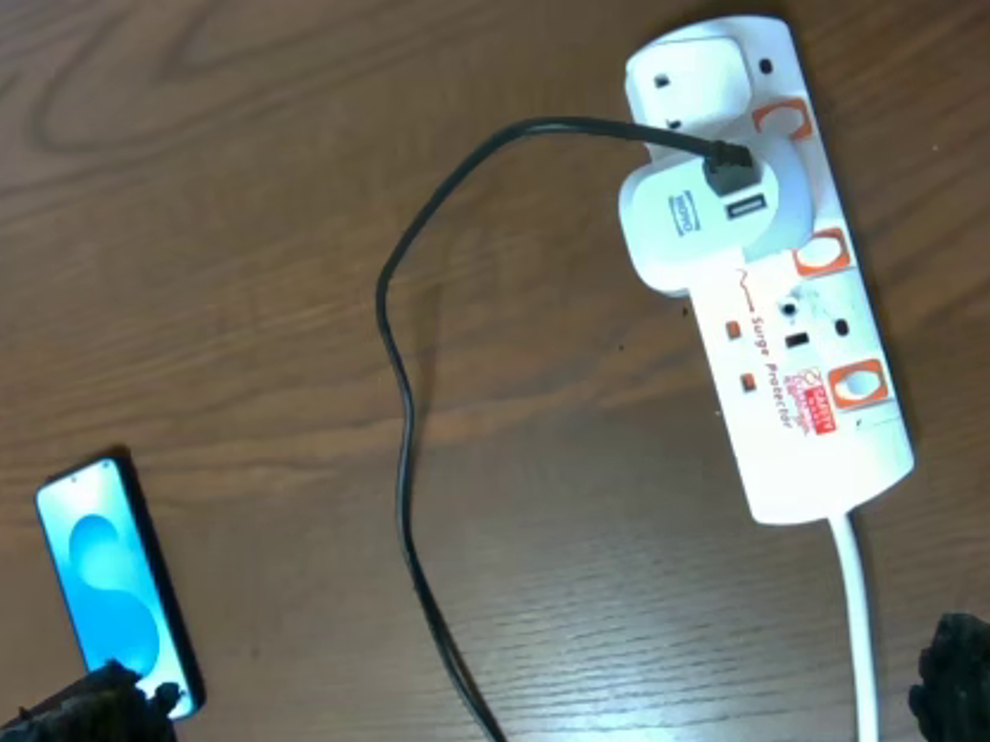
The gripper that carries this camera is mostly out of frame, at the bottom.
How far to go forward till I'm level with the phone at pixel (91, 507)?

0.320m

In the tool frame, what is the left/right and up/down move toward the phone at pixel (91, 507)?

left 0.247m, down 0.163m

